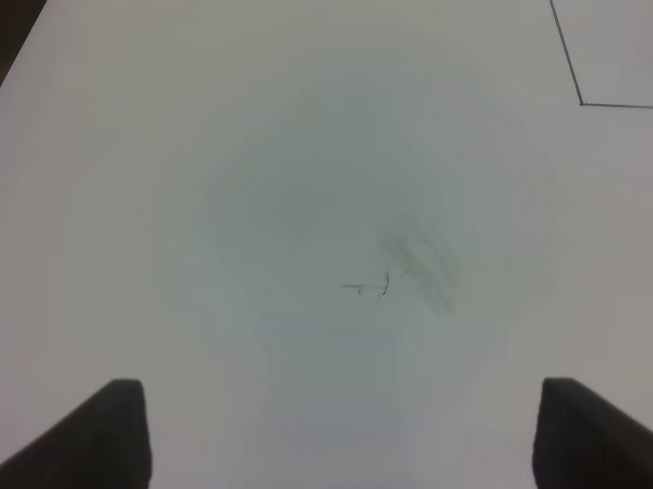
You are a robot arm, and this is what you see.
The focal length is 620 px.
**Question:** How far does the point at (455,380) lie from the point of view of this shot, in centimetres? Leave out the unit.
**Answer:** 36.5

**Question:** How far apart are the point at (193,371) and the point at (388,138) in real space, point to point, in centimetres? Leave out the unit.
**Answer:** 22.6

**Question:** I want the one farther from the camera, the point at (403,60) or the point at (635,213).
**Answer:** point at (403,60)

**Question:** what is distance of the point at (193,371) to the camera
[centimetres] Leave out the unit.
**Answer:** 36.5

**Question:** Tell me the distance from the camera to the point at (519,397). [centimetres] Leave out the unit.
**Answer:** 35.9

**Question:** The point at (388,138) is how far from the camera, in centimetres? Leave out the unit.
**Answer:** 47.1

